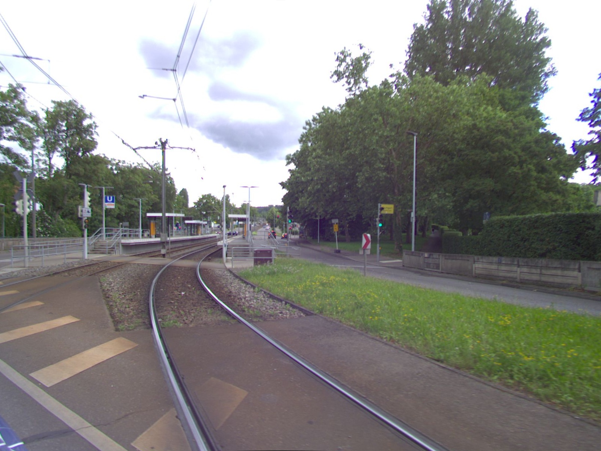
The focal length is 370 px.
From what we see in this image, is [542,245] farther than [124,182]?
No

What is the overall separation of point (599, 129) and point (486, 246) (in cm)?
747

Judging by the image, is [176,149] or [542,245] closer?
[542,245]

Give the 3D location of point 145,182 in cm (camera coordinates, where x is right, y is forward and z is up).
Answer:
(-2973, 7035, 805)

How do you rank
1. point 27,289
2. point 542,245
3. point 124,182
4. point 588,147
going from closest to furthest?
1. point 27,289
2. point 588,147
3. point 542,245
4. point 124,182

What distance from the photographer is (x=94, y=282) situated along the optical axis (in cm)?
1099

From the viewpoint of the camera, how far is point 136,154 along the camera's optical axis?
2445 centimetres

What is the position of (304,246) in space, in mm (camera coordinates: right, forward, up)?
(425, 52698, -2858)

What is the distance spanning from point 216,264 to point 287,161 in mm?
38547

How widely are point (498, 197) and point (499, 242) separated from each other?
7052 millimetres

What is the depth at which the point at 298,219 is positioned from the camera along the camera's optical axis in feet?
221

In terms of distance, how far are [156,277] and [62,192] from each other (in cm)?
3482

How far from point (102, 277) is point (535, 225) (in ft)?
59.2

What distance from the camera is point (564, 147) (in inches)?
659

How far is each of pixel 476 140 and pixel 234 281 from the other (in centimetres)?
1946

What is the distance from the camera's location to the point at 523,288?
1315cm

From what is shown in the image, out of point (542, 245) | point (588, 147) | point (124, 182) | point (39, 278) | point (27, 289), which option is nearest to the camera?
point (27, 289)

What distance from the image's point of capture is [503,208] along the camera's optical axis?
23.4 m

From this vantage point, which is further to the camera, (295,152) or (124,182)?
(124,182)

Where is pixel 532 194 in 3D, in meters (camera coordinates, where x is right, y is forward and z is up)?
(13.42, 22.43, 1.74)

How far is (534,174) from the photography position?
23415 mm

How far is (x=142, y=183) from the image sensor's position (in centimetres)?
6526

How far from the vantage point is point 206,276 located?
1352 centimetres
